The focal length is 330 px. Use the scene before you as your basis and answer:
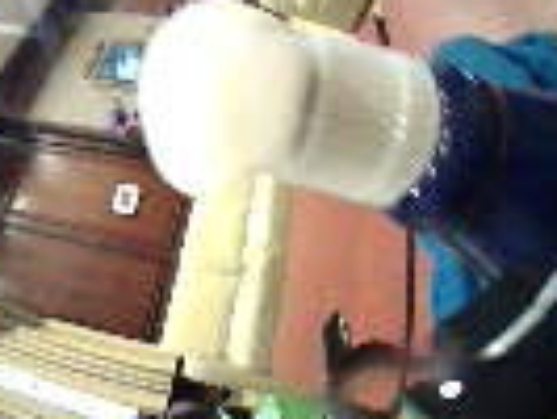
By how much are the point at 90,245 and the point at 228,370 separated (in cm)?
267.4

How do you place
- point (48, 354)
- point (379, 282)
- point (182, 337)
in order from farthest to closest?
1. point (48, 354)
2. point (182, 337)
3. point (379, 282)

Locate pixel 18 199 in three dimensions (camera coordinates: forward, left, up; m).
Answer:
(3.150, 3.138, 0.169)

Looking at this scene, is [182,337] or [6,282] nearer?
[182,337]

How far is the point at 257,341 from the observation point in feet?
4.297

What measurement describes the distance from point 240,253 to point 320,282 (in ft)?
4.187

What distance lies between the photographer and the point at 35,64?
3340mm

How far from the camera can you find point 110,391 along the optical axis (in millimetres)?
2662

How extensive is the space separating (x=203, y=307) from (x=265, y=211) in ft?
2.290

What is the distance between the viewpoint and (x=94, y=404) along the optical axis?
2578 millimetres

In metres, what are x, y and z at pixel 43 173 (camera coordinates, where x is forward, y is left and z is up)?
(3.331, 2.865, 0.489)

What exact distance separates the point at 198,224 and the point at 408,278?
1.760 metres

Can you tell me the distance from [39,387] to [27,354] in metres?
0.396

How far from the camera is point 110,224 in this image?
331.9 cm

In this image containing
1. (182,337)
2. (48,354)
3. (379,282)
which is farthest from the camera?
(48,354)

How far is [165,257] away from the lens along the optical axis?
131.00 inches

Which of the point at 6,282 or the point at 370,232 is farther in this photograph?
the point at 6,282

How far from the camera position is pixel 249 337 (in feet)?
4.354

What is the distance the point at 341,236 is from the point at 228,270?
4.404ft

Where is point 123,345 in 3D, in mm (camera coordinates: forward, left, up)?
(2865, 1520, -1404)

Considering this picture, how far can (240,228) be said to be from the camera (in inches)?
80.15

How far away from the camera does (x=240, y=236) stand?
6.606 feet

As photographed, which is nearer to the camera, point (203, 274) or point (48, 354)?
point (203, 274)
